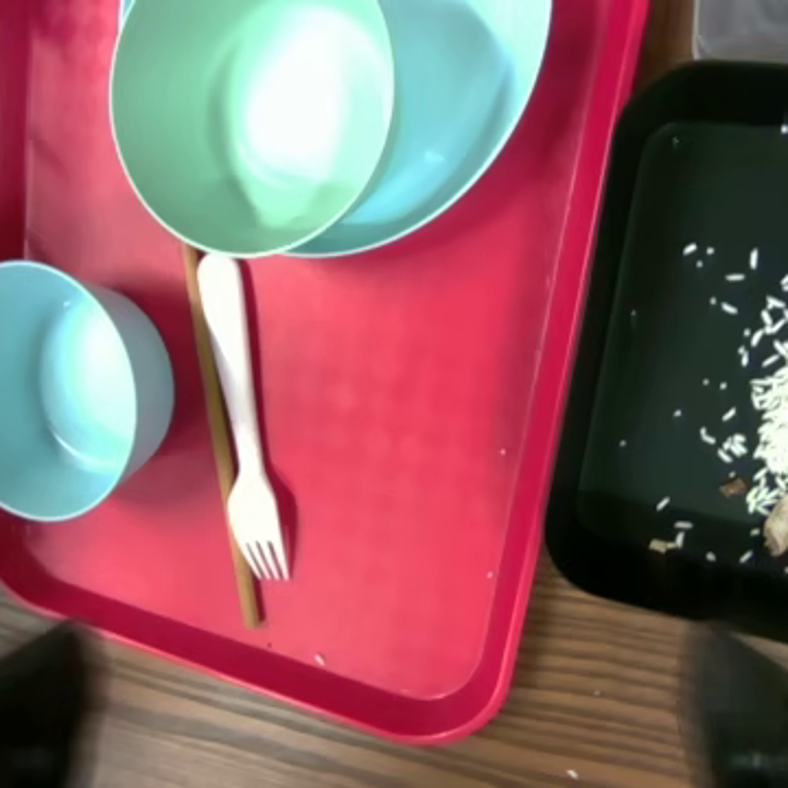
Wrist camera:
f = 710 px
Along the gripper's pointing direction, the red tray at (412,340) lies ahead of the fingertips by 22 cm.
